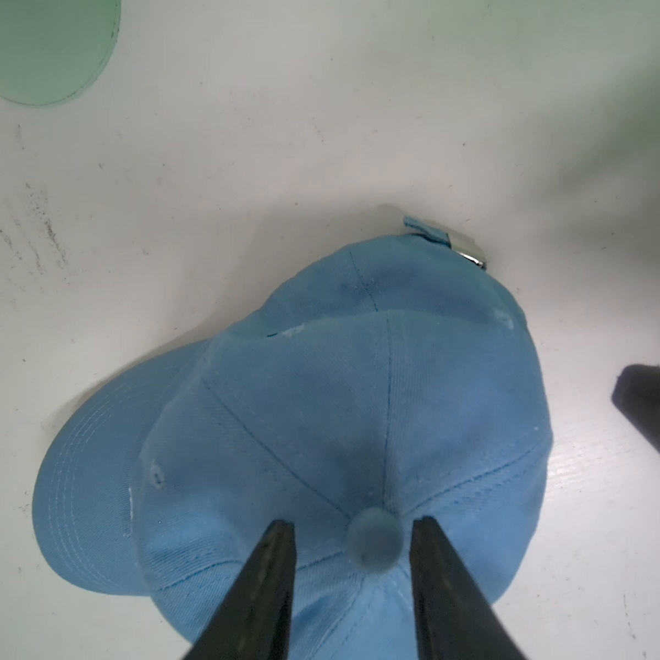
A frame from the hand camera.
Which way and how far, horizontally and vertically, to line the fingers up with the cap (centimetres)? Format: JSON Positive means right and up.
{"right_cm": 1, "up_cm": 3}
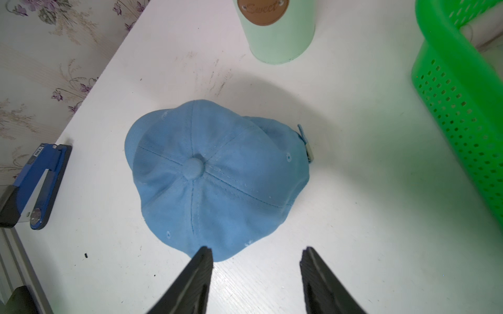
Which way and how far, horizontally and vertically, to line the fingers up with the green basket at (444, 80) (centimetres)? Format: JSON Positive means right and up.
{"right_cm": 17, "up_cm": 7}
